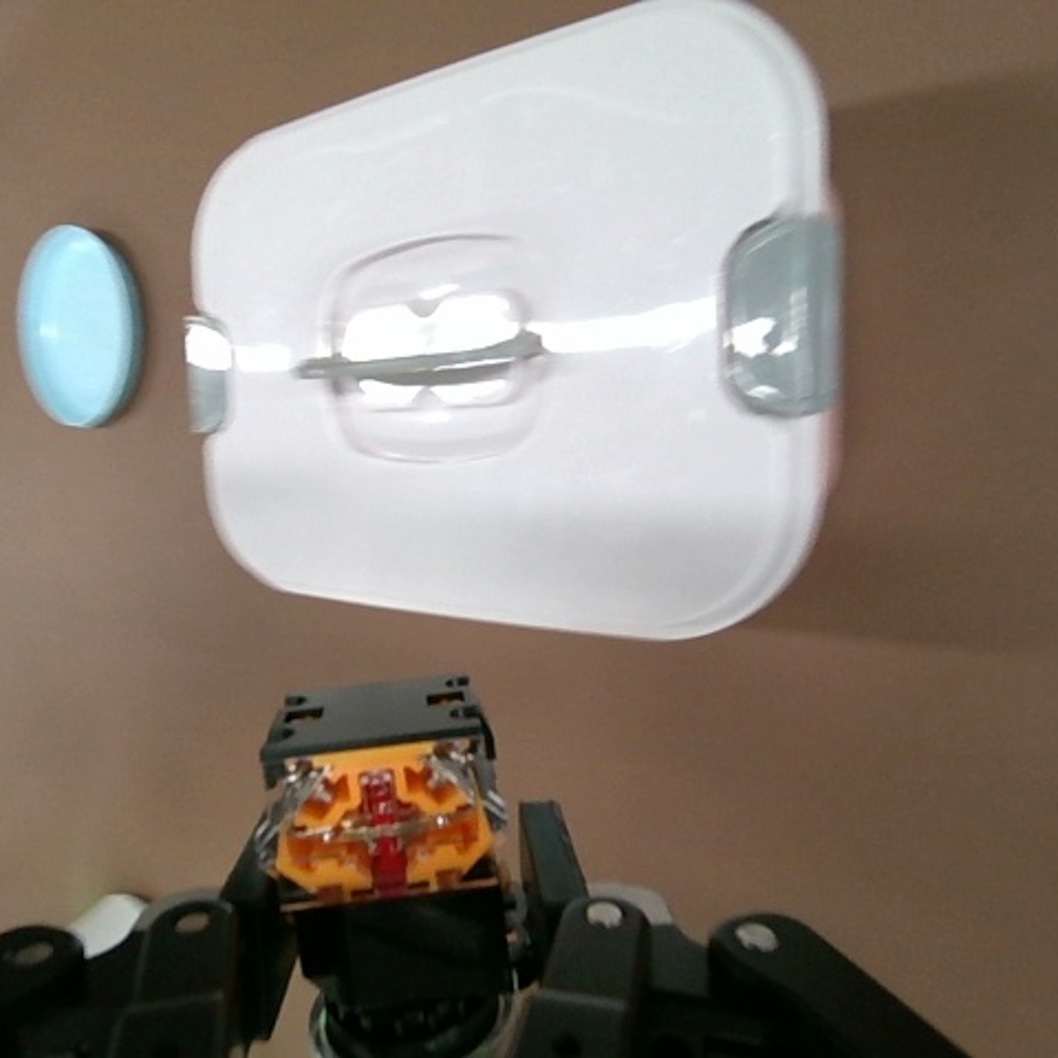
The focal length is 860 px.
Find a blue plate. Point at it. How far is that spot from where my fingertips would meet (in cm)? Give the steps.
Where the fingertips would meet: at (414, 843), depth ≈ 16.4 cm
Blue plate: at (80, 309), depth ≈ 80.5 cm
Ahead = object depth - fingertip depth = 80.5 - 16.4 = 64.1 cm
Right of the fingertips ≈ -35.9 cm
Down from the fingertips ≈ -27.1 cm
Distance = √(ahead² + right² + down²) = √(64.1² + (-35.9)² + (-27.1)²) = 78.3 cm
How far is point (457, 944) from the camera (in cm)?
12.3
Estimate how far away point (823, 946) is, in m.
0.11
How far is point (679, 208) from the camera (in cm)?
30.6
